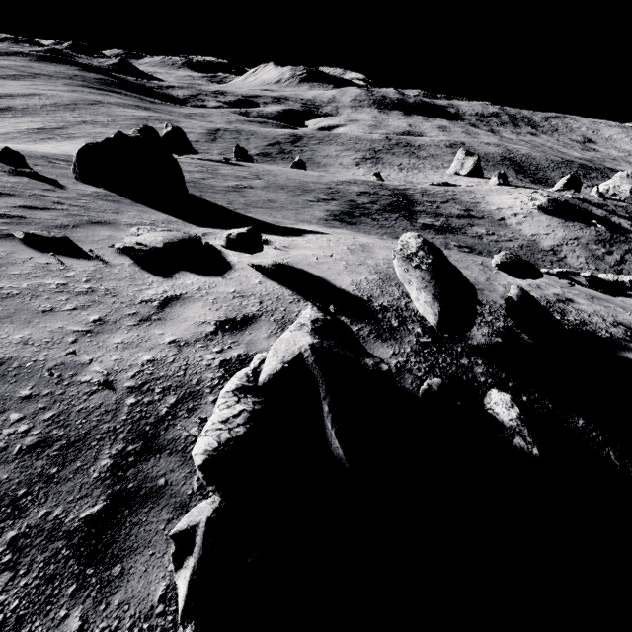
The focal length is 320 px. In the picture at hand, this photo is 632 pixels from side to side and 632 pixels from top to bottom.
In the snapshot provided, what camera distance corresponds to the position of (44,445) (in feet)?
7.35

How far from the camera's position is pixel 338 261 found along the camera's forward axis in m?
7.00

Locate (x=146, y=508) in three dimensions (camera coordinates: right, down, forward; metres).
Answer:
(-1.09, 1.23, 2.03)

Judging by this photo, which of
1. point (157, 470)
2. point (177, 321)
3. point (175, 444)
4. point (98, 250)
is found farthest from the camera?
point (98, 250)

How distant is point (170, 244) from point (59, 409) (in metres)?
3.63

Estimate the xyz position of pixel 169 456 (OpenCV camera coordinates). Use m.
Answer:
(-1.08, 1.04, 2.33)

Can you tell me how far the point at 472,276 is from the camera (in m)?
8.30

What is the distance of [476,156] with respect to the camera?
5919 centimetres

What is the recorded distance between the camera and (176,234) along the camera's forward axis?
19.6ft

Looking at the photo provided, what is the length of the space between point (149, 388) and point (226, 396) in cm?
106

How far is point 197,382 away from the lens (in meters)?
2.95

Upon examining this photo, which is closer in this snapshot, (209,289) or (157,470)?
(157,470)

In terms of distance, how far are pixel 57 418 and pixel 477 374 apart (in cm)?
417

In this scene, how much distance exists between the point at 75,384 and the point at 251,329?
1776mm

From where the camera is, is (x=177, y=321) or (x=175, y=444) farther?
(x=177, y=321)

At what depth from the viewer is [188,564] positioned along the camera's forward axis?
1.65m

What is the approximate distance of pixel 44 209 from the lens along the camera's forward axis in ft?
21.4

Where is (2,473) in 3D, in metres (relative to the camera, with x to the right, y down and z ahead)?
(-2.03, 1.02, 2.04)

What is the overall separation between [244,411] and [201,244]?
5.09 meters

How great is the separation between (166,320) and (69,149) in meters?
24.1

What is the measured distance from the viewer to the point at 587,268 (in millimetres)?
18609

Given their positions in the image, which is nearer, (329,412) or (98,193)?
(329,412)

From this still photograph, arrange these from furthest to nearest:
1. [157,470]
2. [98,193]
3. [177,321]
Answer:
[98,193], [177,321], [157,470]
